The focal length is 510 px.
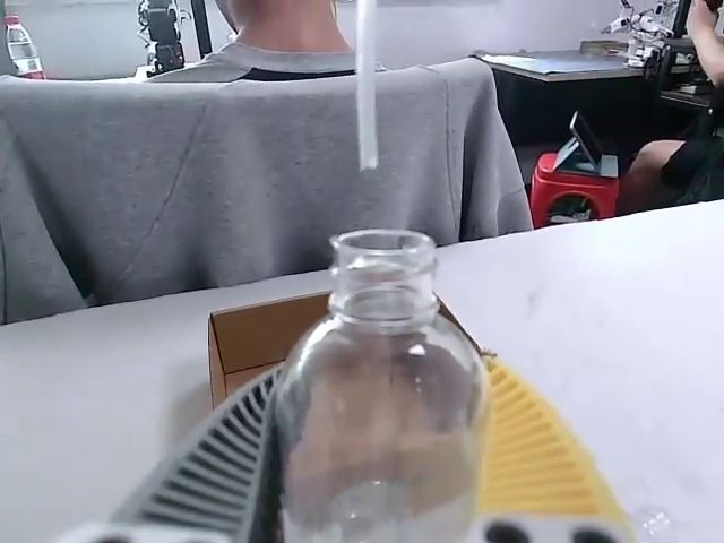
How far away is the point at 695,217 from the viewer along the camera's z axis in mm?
679

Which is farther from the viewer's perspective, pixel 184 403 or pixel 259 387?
pixel 184 403

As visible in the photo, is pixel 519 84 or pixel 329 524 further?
pixel 519 84

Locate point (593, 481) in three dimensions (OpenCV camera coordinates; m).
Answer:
(0.038, 0.034, 0.084)

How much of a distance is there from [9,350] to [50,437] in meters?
0.151

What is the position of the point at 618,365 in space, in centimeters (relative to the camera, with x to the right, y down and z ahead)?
(21.6, 7.8, 43.5)

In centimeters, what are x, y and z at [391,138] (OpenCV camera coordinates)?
(3.0, -14.3, 54.0)

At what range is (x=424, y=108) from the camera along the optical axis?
542 mm

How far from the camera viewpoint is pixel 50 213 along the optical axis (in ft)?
1.689

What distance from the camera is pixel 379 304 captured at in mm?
103

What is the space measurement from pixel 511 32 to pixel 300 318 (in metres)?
2.288

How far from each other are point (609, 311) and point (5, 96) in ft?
1.955

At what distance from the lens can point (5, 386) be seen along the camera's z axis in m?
0.439

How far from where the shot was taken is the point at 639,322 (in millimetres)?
482

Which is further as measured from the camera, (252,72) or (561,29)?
(561,29)

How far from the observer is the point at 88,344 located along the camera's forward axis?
0.487m

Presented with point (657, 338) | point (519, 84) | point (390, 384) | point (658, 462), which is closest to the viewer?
point (390, 384)

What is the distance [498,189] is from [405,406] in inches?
22.35

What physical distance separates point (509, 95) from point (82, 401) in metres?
2.086

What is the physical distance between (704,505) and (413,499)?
318mm

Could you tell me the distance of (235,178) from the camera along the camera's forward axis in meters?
0.511

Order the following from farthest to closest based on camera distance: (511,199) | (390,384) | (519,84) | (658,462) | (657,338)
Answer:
(519,84), (511,199), (657,338), (658,462), (390,384)

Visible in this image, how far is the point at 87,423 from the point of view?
1.298 ft
